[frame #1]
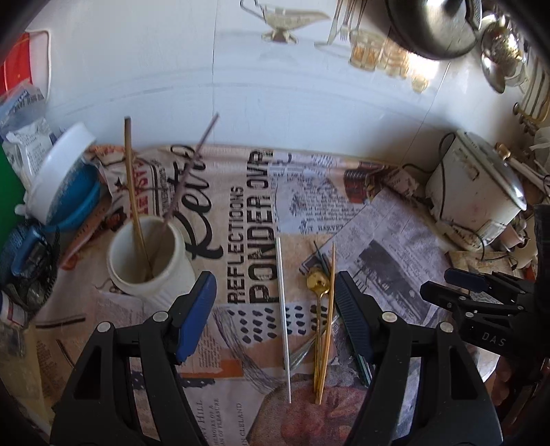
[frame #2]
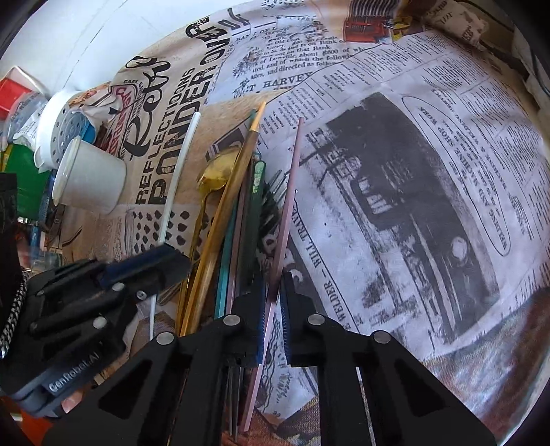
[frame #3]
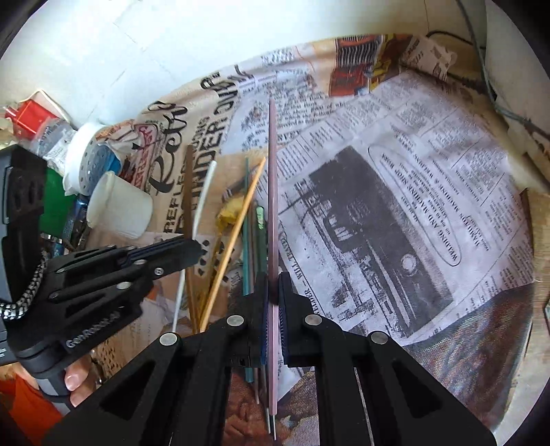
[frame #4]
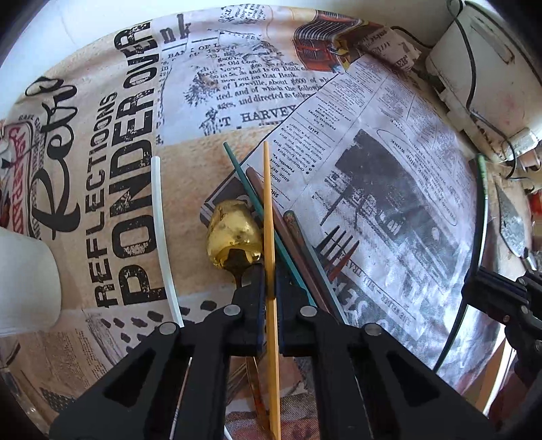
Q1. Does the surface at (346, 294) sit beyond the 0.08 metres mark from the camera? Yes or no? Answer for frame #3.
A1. Yes.

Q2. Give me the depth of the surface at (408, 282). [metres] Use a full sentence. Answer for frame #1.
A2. The depth at the surface at (408, 282) is 0.299 metres.

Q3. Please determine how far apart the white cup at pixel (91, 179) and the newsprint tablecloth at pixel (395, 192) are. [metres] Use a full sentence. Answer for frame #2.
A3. The segment joining the white cup at pixel (91, 179) and the newsprint tablecloth at pixel (395, 192) has a length of 0.296 metres.

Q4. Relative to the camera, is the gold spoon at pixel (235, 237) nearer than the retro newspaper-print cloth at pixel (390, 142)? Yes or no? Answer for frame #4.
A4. Yes.

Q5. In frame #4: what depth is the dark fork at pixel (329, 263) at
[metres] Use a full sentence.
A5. Relative to the camera, the dark fork at pixel (329, 263) sits at a depth of 0.133 metres.

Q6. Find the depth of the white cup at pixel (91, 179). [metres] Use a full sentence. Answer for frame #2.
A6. Along the camera's viewing axis, the white cup at pixel (91, 179) is 0.182 metres out.

